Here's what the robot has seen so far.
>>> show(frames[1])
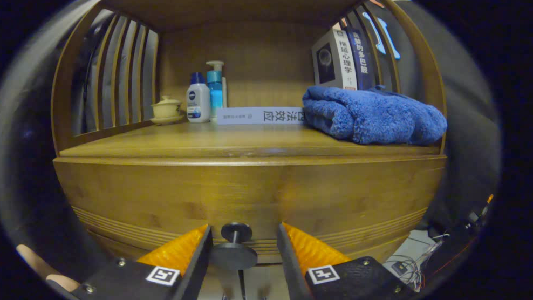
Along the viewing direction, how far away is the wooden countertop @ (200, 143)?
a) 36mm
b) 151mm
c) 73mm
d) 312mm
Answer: b
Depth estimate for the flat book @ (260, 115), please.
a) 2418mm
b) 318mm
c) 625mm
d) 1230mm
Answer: b
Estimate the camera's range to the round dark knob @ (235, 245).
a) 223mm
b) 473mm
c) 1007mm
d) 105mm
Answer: d
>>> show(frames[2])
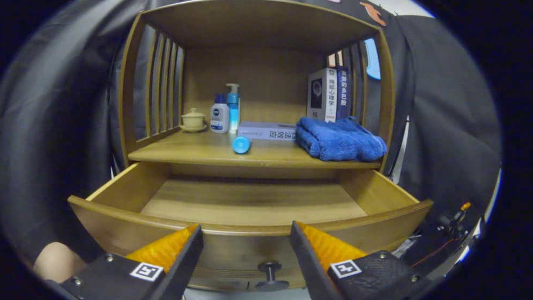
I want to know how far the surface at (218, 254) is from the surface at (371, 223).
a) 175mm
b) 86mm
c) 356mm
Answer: a
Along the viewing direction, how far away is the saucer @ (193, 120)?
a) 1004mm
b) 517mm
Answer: b
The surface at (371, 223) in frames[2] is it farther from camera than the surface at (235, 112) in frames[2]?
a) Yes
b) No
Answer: b
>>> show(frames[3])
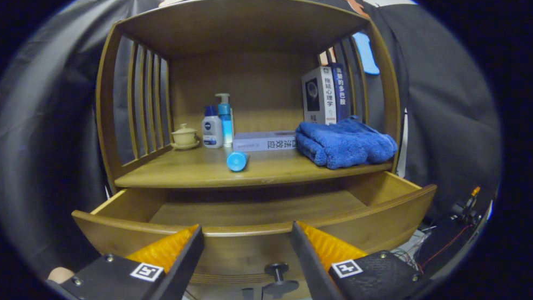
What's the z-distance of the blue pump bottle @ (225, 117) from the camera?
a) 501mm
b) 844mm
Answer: a
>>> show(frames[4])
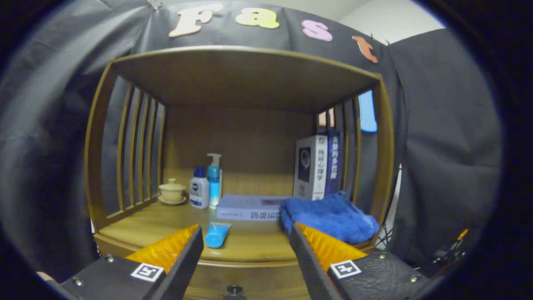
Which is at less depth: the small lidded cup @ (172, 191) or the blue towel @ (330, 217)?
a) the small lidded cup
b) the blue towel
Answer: b
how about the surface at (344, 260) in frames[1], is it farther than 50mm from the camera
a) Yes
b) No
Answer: a
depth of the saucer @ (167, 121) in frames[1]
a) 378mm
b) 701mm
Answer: a
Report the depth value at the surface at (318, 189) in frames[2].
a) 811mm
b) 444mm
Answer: b
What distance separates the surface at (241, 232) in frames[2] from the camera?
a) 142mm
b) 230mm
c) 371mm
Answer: a
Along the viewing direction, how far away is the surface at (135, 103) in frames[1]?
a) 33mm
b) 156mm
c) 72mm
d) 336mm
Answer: d
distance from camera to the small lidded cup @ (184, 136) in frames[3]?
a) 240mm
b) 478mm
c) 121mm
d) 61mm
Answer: b
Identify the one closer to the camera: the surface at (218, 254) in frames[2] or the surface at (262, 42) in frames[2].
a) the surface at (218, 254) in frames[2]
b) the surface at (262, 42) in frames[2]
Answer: a
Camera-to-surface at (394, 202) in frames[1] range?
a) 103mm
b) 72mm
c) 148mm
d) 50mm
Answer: c
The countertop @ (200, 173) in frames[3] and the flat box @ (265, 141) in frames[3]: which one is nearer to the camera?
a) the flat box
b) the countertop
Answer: b
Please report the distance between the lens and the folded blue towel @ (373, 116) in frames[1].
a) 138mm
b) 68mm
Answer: a
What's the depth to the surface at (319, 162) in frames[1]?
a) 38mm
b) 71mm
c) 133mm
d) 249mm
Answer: c
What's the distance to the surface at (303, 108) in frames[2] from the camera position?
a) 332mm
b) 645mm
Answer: b
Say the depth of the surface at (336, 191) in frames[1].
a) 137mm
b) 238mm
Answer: a
